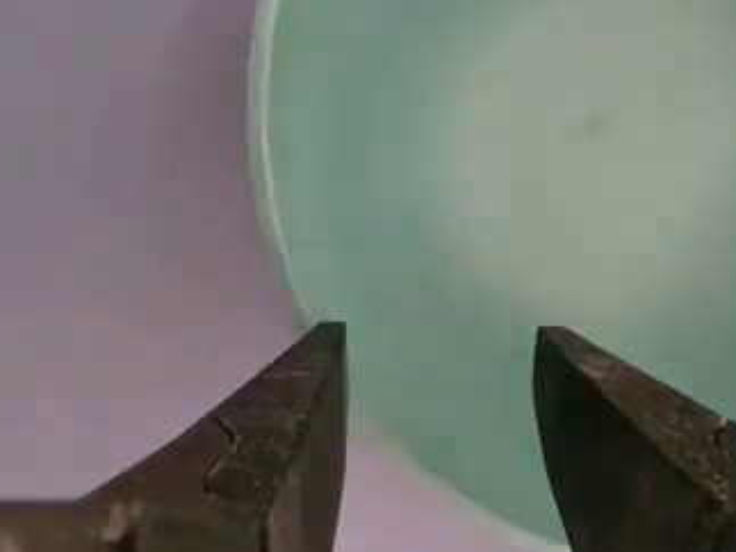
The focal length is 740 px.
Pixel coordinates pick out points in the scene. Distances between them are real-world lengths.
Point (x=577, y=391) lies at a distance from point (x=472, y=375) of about 7 centimeters.
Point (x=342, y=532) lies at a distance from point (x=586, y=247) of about 11 centimeters.
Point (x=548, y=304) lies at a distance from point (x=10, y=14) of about 15 centimeters.
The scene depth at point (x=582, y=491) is 9 centimeters.
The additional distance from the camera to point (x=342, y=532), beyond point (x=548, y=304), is 4 centimeters.
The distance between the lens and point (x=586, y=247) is 17 centimeters.
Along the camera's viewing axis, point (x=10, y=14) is 17 centimeters out.
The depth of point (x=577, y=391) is 9 centimeters.
